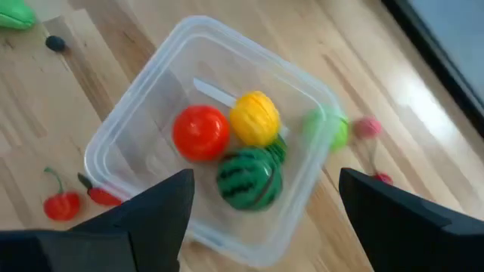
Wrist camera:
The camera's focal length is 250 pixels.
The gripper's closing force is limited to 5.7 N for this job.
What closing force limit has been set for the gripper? The closing force limit is 5.7 N.
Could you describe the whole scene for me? A clear plastic container sits on a light wooden surface with colorful toy-like produce inside it, including a red round piece, a yellow one and a dark green striped one. More small pieces, such as red and green ones, are scattered around it. Two dark gripper fingers reach in from the bottom of the view.
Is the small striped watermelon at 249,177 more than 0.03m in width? yes
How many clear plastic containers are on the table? One
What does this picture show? It shows a gripper above a wooden surface, where a see-through bin holds a few bright pretend fruits or vegetables and others lie around it.
